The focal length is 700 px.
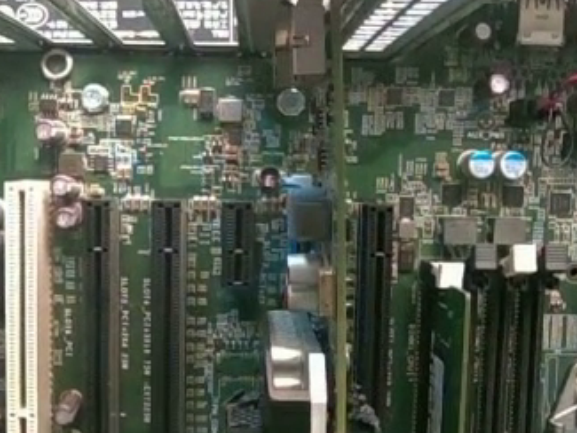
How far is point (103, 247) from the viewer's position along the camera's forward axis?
20.7 centimetres

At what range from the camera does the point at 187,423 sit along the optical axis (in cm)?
21.6

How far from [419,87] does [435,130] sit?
0.045ft

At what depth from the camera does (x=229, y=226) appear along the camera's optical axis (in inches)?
8.18

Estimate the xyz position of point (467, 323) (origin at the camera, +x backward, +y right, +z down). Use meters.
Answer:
(-0.188, 0.048, 0.029)

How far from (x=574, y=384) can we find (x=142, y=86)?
0.16m

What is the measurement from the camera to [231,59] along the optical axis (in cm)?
20.8

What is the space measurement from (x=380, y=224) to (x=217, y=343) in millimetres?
61

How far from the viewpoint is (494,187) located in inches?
8.46

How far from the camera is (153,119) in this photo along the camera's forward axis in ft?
0.68

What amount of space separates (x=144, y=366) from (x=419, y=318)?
0.09 meters

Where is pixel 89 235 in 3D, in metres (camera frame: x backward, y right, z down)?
(-0.206, -0.059, 0.006)

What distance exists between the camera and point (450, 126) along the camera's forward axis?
0.21 meters

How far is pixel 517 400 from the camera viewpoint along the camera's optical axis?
0.716 ft

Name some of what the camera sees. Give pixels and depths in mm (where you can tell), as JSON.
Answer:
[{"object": "motherboard", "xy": [157, 132], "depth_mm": 208}, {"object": "gpu", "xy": [297, 394]}]
